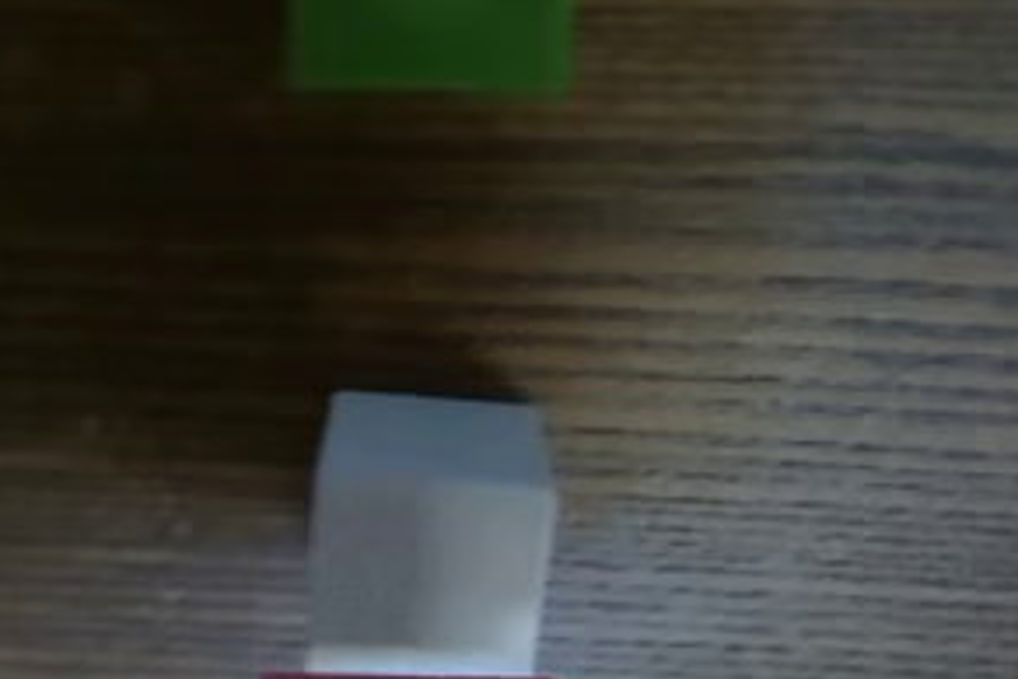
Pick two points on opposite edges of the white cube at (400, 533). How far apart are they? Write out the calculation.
True size: about 2.6 cm
Edge pixels: (309, 529), (553, 541)
Apparent size = sqrt((553 - 309)^2 + (541 - 529)^2) = 244 px
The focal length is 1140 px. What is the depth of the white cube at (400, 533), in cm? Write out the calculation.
Distance from the camera = focal length * true size / apparent size = 1140 * 2.6 / 244 = 12.1 cm
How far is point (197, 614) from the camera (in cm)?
15.5
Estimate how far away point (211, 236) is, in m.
0.137
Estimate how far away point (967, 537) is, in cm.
14.9
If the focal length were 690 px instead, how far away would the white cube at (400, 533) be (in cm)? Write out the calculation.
Distance from the camera = focal length * true size / apparent size = 690 * 2.6 / 244 = 7.4 cm
